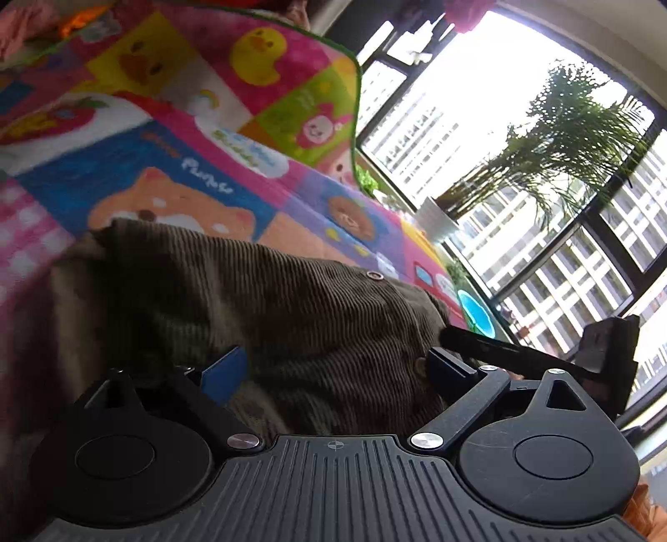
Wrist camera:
Q: Camera-to-cartoon play mat located at column 199, row 125 range (m)? Reply in plain English.
A: Maybe 0.33 m.
Q: how far away is the cartoon play mat located at column 199, row 125 from the brown corduroy garment located at column 299, row 317
Give it in m. Reply in plain English.
A: That's roughly 0.30 m.
Q: From this vantage point, how far off is the brown corduroy garment located at column 299, row 317 (m)? Reply in plain English.
A: About 0.17 m from the camera.
